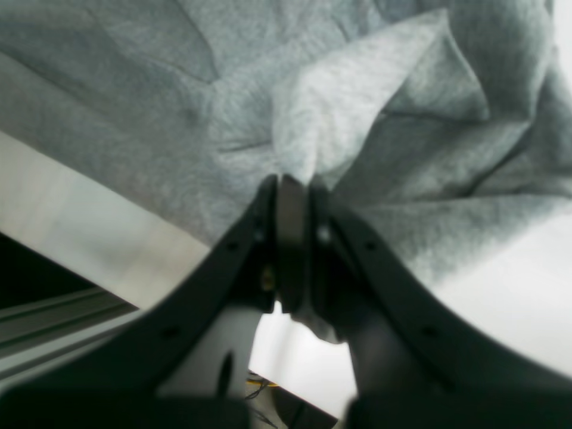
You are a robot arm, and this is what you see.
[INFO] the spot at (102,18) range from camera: 20 centimeters
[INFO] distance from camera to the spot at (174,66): 19 centimeters
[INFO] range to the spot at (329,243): 9 centimeters
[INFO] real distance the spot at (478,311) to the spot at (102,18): 28 centimeters
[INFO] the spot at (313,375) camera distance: 20 centimeters
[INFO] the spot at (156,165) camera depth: 19 centimeters
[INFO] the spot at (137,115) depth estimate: 20 centimeters
